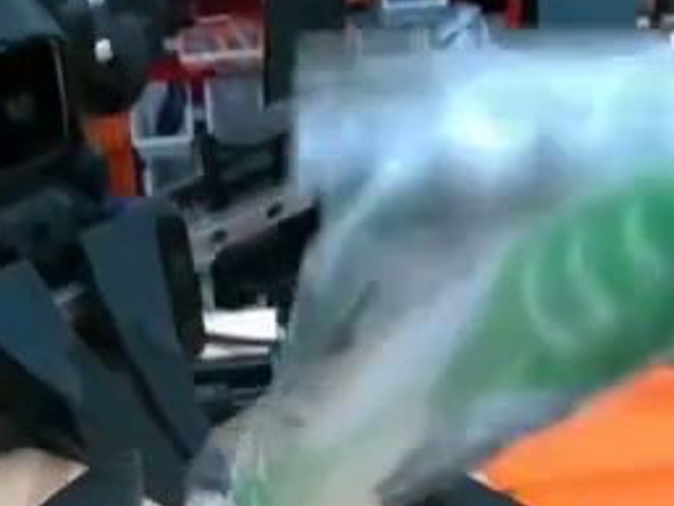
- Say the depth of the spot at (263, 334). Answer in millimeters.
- 680 mm
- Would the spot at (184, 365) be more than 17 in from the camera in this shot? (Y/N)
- N
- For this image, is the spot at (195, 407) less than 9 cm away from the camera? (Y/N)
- N
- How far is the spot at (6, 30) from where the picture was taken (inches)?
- 7.9 in
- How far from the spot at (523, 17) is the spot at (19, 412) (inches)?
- 83.7 in
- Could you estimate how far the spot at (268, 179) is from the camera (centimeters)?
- 25.9 cm
